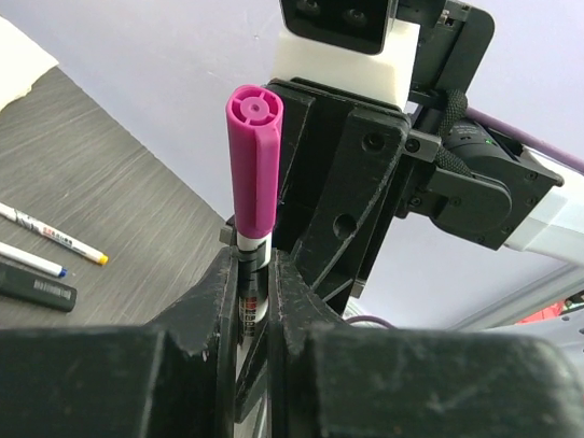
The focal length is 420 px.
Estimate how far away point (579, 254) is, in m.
0.27
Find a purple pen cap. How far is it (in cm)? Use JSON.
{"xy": [253, 107], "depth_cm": 8.9}
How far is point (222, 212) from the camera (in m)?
0.70
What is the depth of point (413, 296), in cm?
71.9
